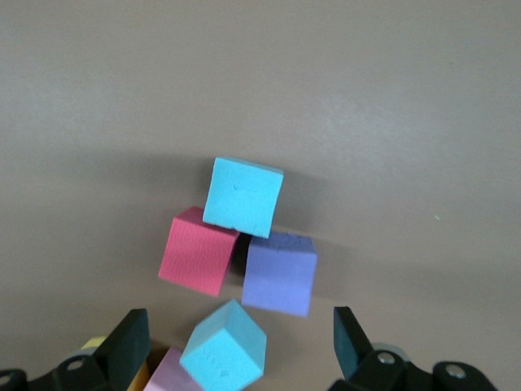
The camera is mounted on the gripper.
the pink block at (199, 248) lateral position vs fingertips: left by 0.044 m
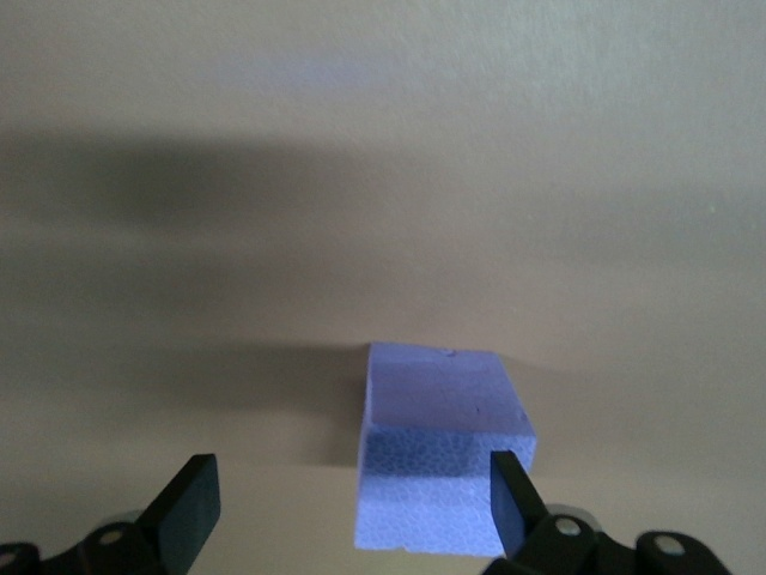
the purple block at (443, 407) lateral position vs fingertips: right by 0.032 m
